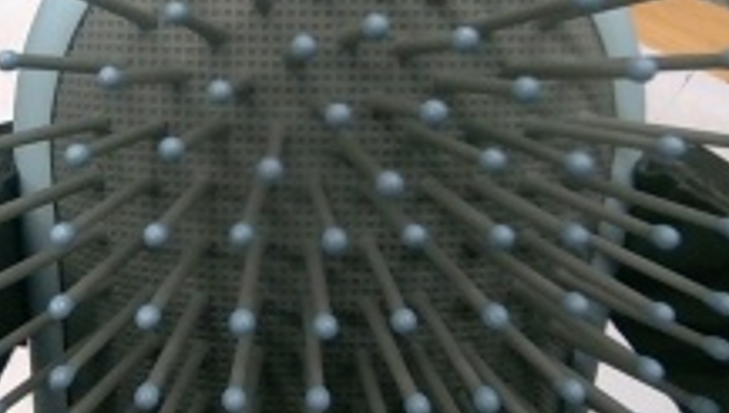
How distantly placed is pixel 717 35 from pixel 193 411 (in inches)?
16.80

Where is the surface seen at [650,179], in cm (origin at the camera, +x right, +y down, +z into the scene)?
(3.2, -0.3, 9.0)

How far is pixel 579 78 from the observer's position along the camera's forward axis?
3.13 inches

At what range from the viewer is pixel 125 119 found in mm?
79

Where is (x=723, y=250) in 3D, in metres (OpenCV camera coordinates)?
(0.037, 0.004, 0.083)

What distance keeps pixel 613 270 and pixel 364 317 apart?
0.030 m

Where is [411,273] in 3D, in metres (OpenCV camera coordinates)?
(0.005, 0.007, 0.086)

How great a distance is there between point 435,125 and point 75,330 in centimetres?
4.8

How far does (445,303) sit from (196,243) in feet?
0.096

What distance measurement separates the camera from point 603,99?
0.088m

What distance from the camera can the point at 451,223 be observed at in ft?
0.279

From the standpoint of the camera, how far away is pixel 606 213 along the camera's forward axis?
3.10 inches

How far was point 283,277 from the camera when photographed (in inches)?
3.27

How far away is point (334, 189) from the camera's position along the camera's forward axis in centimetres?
8.2

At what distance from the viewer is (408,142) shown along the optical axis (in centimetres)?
8.1

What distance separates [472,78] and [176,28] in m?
0.032

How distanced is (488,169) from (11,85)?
1.014 ft

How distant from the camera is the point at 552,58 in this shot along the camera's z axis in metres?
0.085
